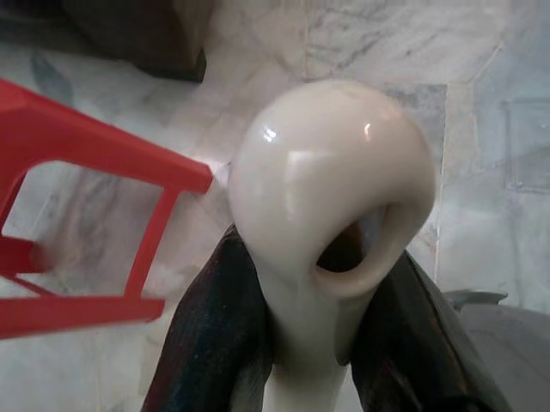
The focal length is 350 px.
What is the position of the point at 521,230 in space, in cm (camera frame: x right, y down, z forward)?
(44.8, 4.6, 64.1)

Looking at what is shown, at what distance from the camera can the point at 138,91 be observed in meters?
0.84

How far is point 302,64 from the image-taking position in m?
0.78

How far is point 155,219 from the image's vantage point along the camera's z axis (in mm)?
623

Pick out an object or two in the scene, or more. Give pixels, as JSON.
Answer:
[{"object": "glossy white handle", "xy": [327, 163]}]

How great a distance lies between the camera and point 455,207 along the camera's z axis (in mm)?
665

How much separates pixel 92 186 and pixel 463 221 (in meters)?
0.82

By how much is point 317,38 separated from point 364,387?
82.9 cm

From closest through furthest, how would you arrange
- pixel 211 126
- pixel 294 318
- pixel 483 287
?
pixel 294 318, pixel 483 287, pixel 211 126

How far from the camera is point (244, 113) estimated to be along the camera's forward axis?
794mm

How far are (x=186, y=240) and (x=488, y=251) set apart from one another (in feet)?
1.95

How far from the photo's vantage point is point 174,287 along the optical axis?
73.5 centimetres

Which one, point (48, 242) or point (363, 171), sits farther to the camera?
point (48, 242)

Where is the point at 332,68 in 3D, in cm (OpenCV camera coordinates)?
(11.8, -30.1, 76.3)

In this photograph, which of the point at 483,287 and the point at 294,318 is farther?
the point at 483,287

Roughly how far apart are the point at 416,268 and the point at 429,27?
83.0 cm

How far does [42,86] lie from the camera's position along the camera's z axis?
0.88 meters

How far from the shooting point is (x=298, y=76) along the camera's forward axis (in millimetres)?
780
